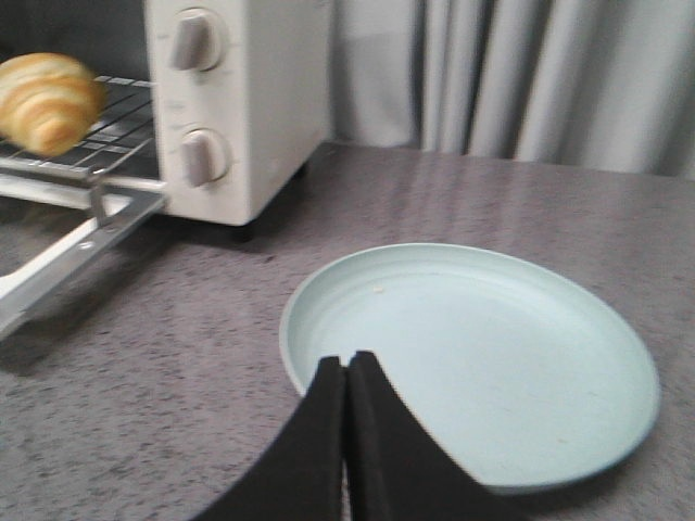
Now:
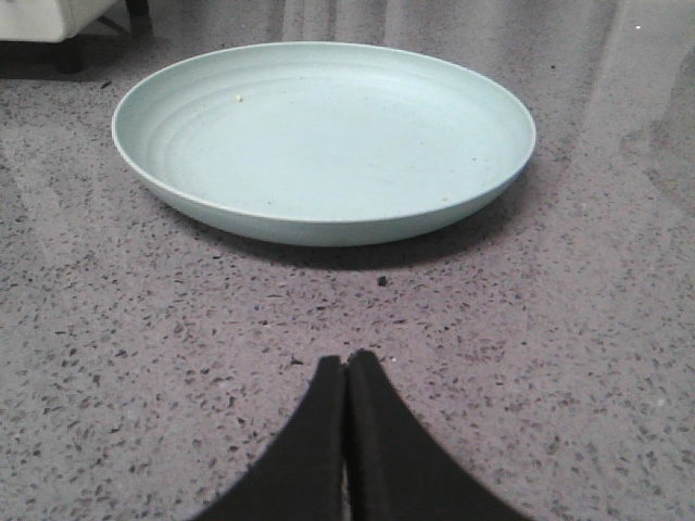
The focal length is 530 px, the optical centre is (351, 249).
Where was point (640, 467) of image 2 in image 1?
out of view
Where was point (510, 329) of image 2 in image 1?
out of view
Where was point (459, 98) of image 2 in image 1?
[581, 320]
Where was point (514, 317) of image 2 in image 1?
out of view
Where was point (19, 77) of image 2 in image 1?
[202, 243]
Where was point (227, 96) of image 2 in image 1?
[368, 287]
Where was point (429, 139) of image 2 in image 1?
[549, 361]
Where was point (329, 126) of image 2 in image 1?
[455, 332]
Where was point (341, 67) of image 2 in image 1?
[469, 268]
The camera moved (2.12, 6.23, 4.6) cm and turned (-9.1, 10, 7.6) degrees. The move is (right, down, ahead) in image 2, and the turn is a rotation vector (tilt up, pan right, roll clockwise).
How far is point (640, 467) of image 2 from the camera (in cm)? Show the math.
In image 1: out of view, so can't triangulate
Depth ~ 14.9 cm
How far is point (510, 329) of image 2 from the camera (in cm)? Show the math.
In image 1: out of view, so can't triangulate
Depth ~ 18.8 cm
